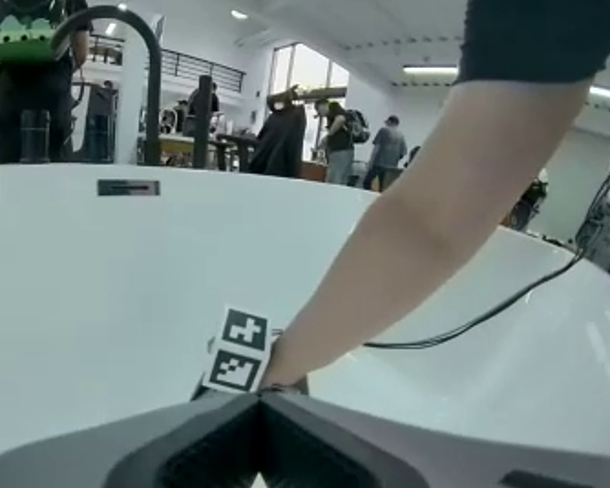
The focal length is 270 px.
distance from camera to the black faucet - 38.2 cm
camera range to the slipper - can't see any slipper
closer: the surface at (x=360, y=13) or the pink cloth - not in view
